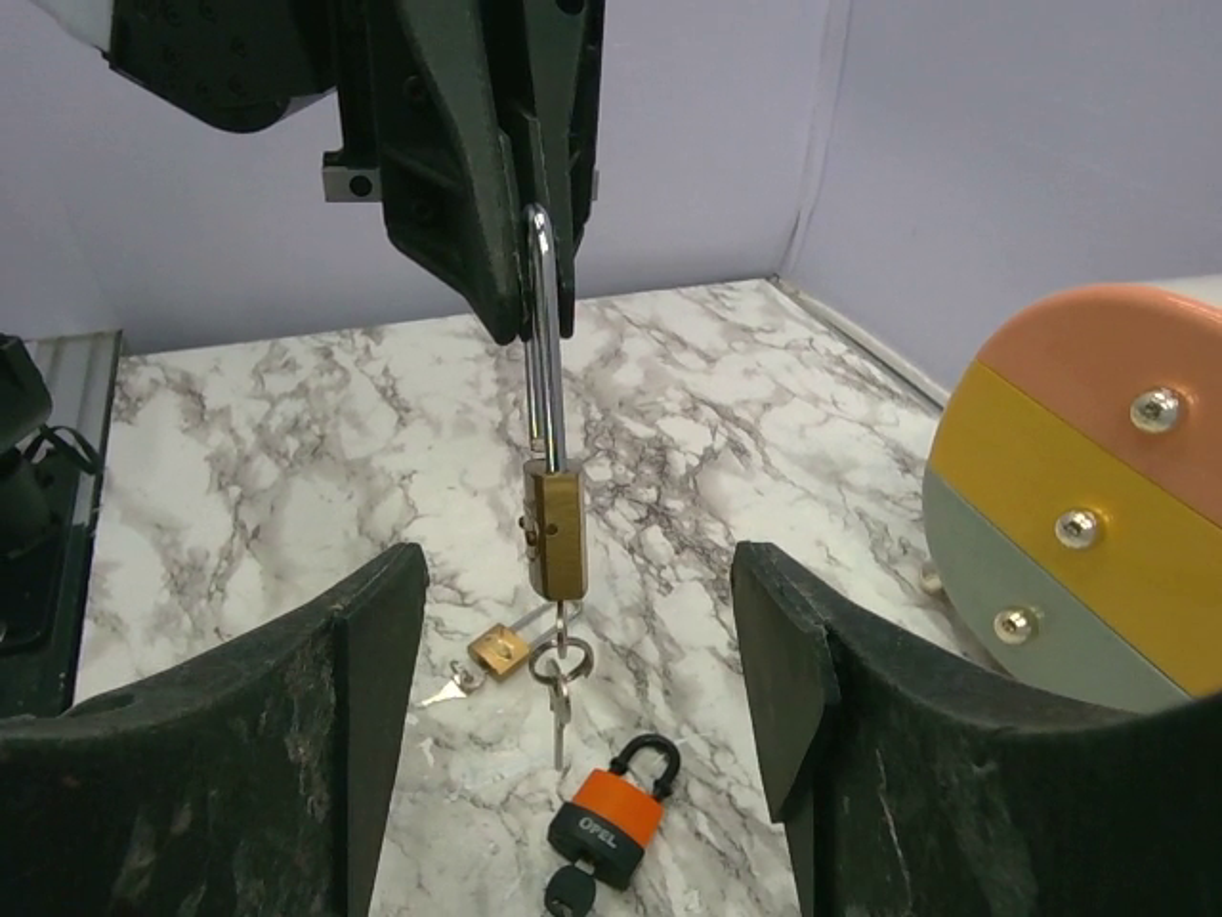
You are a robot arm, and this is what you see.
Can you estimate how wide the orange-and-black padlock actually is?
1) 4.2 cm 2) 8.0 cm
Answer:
1
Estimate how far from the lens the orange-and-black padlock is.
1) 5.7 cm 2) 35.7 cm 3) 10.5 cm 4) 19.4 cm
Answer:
2
